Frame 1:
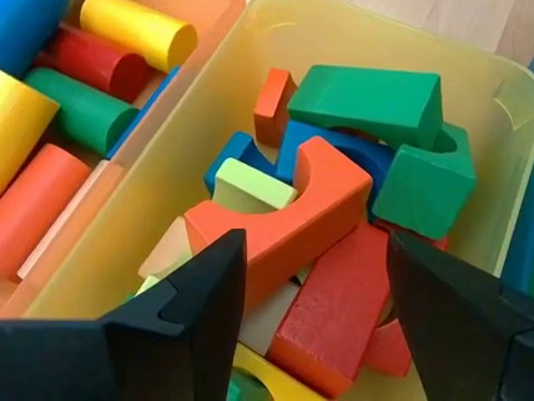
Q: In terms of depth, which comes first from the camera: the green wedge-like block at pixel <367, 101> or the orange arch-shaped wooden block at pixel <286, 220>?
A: The orange arch-shaped wooden block.
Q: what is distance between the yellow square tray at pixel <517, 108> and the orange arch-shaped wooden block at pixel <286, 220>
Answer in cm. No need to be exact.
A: 11 centimeters.
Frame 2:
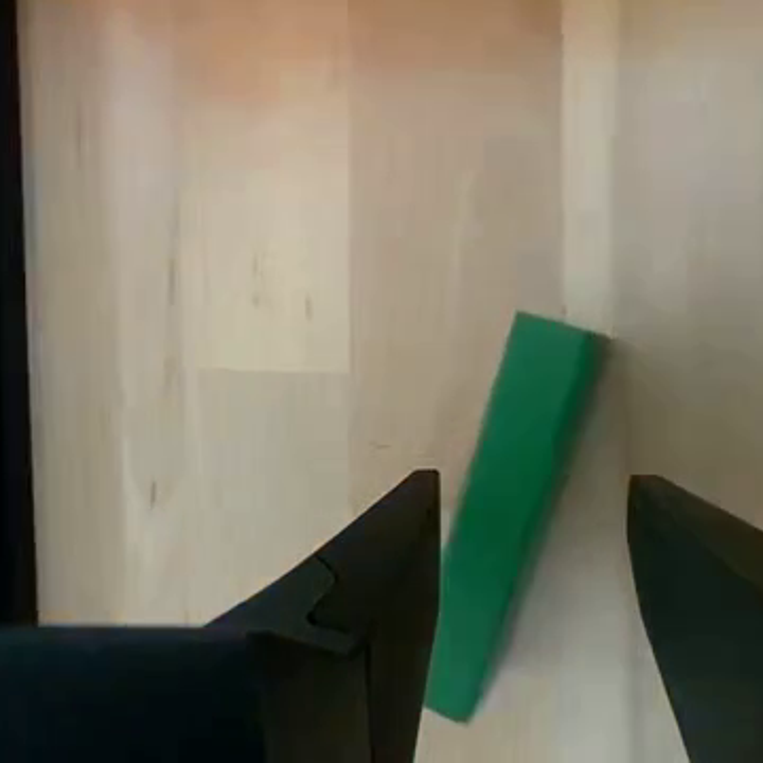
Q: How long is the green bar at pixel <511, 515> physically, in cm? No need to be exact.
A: 7 centimeters.
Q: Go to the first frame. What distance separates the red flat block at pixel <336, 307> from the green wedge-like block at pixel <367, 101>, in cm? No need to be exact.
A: 8 centimeters.
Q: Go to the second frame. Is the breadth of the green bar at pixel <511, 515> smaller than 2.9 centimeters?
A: Yes.
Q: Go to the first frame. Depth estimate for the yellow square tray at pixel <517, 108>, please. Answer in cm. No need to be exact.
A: 16 centimeters.
